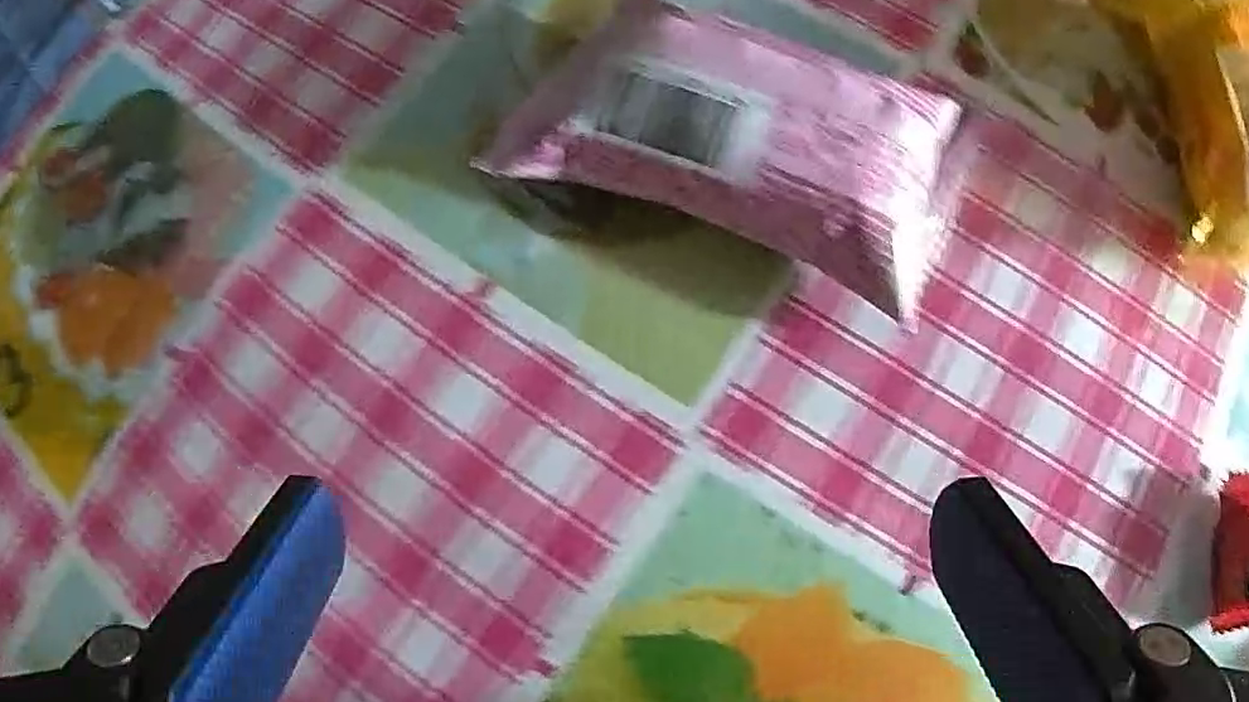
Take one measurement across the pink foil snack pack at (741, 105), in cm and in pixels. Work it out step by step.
Actual size ≈ 4.5 cm
Edges: (701, 220), (767, 34)
Size in the image = √((767 − 701)² + (220 − 34)²) = 197 px
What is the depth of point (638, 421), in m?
0.174
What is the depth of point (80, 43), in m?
0.229
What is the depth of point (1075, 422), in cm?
16.8
